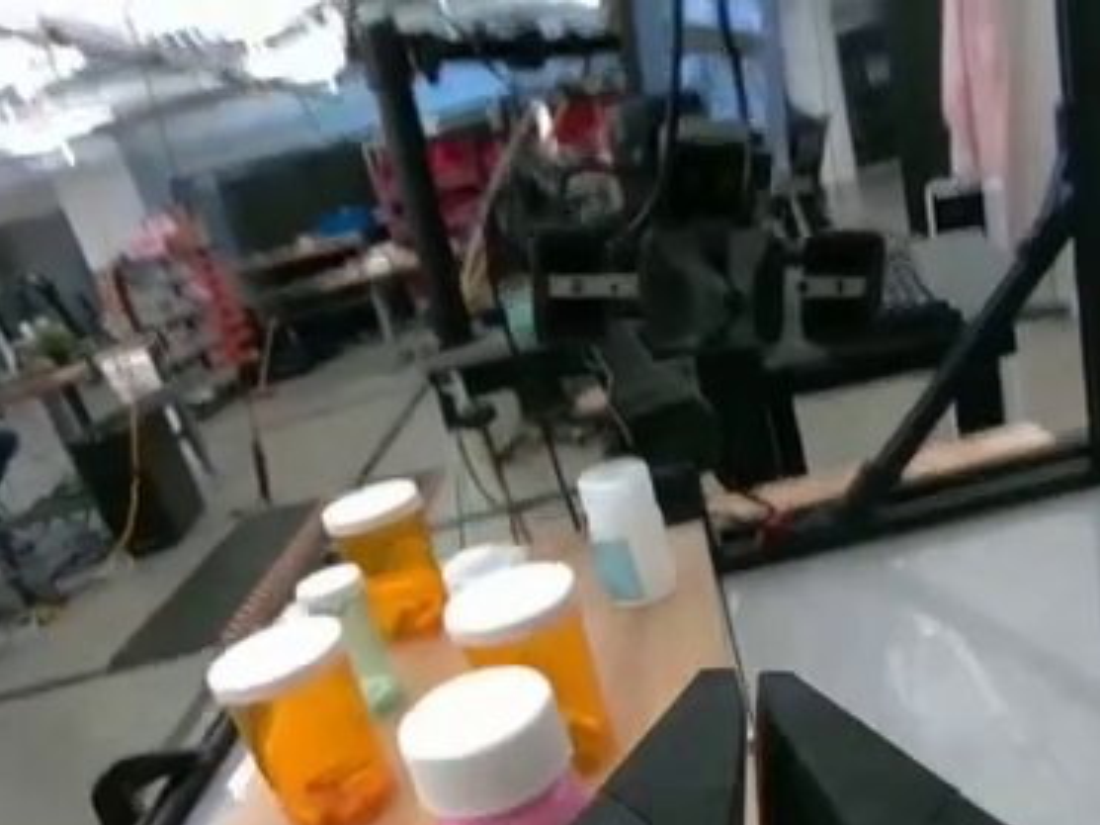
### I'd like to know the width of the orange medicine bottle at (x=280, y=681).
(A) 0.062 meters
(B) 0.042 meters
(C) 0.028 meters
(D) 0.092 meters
(B)

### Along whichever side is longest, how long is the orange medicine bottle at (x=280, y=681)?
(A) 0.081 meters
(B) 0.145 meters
(A)

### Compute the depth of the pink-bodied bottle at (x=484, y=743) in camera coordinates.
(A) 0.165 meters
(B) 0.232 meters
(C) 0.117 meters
(B)

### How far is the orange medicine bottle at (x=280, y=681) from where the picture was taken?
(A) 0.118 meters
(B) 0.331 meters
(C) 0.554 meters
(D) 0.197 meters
(B)

